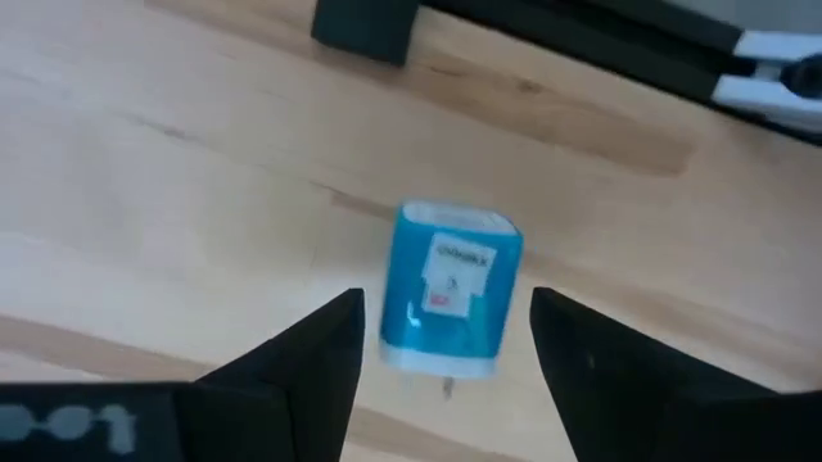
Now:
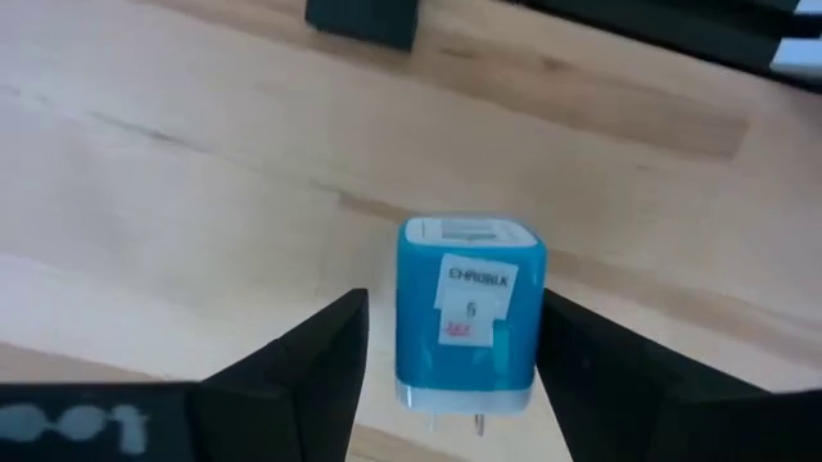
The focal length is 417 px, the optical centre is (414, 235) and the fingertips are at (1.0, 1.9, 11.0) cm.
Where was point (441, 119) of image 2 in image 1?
[427, 130]
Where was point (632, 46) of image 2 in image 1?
[598, 74]
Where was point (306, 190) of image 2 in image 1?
[300, 185]
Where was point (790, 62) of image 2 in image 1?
[729, 95]
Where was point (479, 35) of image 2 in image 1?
[464, 56]
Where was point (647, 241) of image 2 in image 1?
[604, 245]
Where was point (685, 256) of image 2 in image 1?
[638, 260]
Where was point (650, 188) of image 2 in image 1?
[608, 199]
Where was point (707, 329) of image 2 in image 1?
[660, 325]
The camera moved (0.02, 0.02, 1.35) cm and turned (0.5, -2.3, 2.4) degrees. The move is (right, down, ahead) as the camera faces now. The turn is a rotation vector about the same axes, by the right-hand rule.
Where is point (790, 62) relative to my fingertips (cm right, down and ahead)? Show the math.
Match in image 1: (729, 95)
Lens distortion: small
With the camera's turn undone = (729, 95) rotated by (-0.5, 2.3, -2.4) degrees = (749, 81)
Parallax in x = 749 - 790 = -41 px
Pixels from centre = 749 - 414 = 335 px
Depth = (focal length * move right - pixels from centre * move ahead) / parallax = (417 * 0.02 - 335 * 1.35) / (-41) = (8.34 - 452.25) / (-41) = -443.91 / (-41) = 10.8 cm
Right of the camera ≈ 9.9 cm
Down from the camera ≈ -4.5 cm
Offset = (right, down, depth) - fingertips = (9.9, -4.5, 10.8) - (1.0, 1.9, 11.0) = (8.9, -6.4, -0.2) cm
If I closed now, would that point be between the fingertips? no
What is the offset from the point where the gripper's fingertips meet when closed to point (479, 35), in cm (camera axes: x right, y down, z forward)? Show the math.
Match in image 1: (464, 56)
Lens distortion: small
With the camera's turn undone = (464, 56) rotated by (-0.5, 2.3, -2.4) degrees = (473, 57)
Parallax in y = 57 - 35 = 22 px
Pixels from centre = 57 - 235 = -178 px
Depth = (focal length * move down - pixels from centre * move ahead) / parallax = (417 * 0.02 - (-178) * 1.35) / 22 = (8.34 - (-240.3)) / 22 = 248.64 / 22 = 11.3 cm
Right of the camera = (x - centre x) * depth / focal length = (479 - 414) * 11.3 / 417 = 1.8 cm
Down from the camera = (y - centre y) * depth / focal length = (35 - 235) * 11.3 / 417 = -5.4 cm
Offset = (right, down, depth) - fingertips = (1.8, -5.4, 11.3) - (1.0, 1.9, 11.0) = (0.8, -7.3, 0.3) cm
If I closed now, would that point be between the fingertips? no
